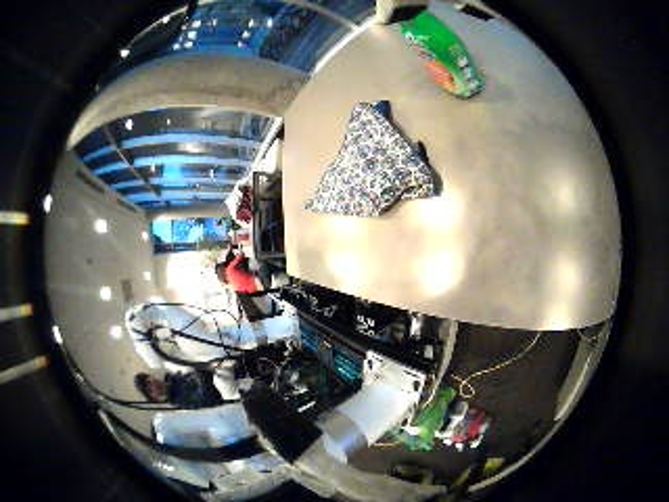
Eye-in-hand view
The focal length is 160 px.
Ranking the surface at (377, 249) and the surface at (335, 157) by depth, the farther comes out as the surface at (335, 157).
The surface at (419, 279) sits 26.9 cm from the camera.
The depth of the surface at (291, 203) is 67.7 cm.
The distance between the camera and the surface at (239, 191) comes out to 156.0 cm.
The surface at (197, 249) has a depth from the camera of 494.2 cm.
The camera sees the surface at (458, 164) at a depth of 19.3 cm.
